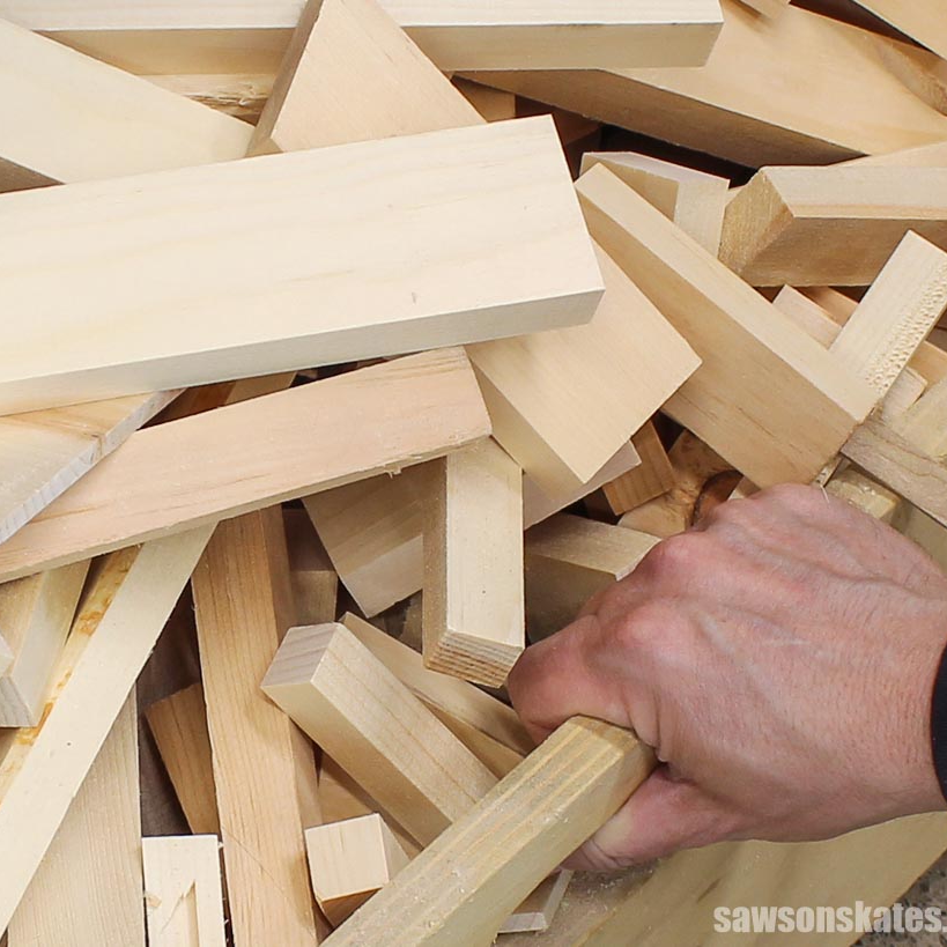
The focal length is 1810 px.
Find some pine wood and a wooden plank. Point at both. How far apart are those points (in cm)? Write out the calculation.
Pine wood: at (729, 345), depth ≈ 65.3 cm
Wooden plank: at (59, 117), depth ≈ 59.1 cm
Gap across the image ≈ 23.9 cm
Depth gap = 65.3 - 59.1 = 6.2 cm
Total distance = sqrt(gap across the image^2 + depth gap^2) = sqrt(23.9^2 + 6.2^2) = 24.7 cm
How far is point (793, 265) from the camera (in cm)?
69.9
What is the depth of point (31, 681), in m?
0.554
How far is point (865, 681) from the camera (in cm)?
56.3
